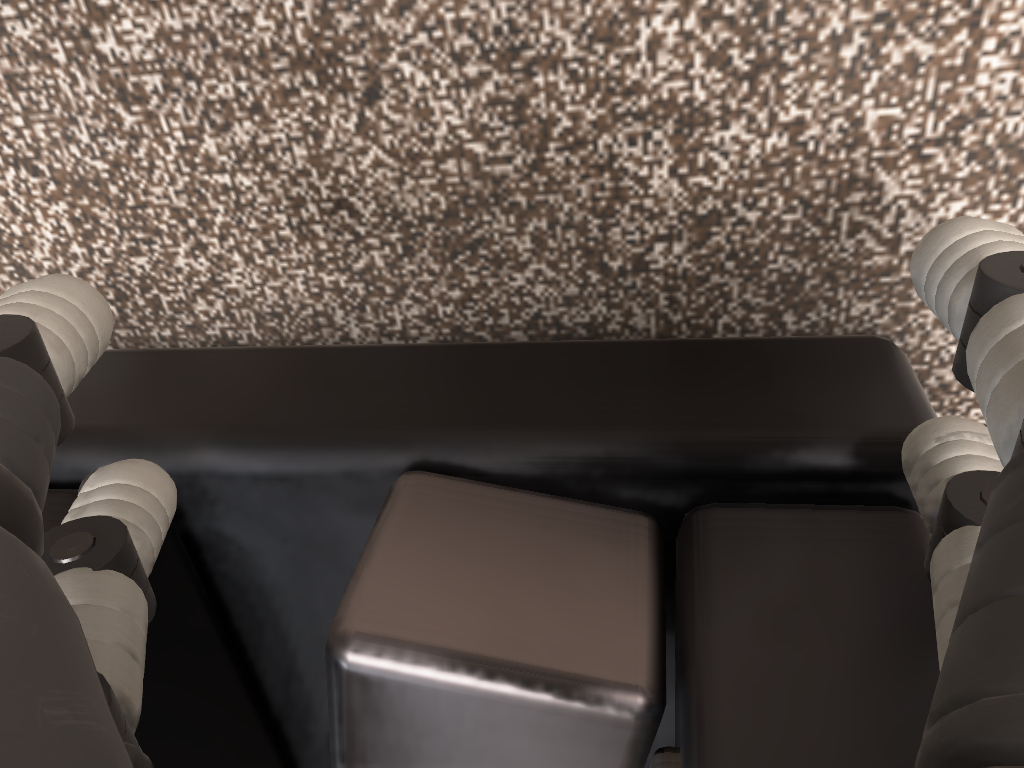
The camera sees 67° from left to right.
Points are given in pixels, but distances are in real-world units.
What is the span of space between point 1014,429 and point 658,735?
0.515ft

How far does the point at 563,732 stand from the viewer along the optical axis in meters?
0.131

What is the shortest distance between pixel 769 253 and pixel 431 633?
11.7 centimetres

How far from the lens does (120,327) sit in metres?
0.225

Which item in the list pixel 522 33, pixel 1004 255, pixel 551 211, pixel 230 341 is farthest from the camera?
pixel 230 341

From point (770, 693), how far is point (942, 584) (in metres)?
0.030

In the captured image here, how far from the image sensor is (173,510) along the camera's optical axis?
14.4 cm

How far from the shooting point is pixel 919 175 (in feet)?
0.550

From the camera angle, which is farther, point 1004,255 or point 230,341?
point 230,341

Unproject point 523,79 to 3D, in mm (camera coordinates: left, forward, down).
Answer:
(-3, 170, -67)

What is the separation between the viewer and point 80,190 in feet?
0.663

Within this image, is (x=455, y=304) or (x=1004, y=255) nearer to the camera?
(x=1004, y=255)

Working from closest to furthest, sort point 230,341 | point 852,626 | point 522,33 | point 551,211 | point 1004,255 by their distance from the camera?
point 1004,255, point 852,626, point 522,33, point 551,211, point 230,341

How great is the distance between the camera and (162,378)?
8.04 inches

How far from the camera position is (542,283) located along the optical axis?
19.6cm

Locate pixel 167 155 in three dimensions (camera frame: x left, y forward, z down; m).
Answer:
(0.086, 0.193, -0.057)

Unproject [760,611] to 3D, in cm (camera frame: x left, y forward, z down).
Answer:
(-4.2, 13.2, 3.9)

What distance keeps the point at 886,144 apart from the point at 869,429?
0.203 ft

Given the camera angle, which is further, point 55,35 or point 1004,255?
point 55,35

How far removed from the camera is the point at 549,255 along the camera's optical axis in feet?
0.629

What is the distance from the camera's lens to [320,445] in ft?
0.572

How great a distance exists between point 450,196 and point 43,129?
105mm

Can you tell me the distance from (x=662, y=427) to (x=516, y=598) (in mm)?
49
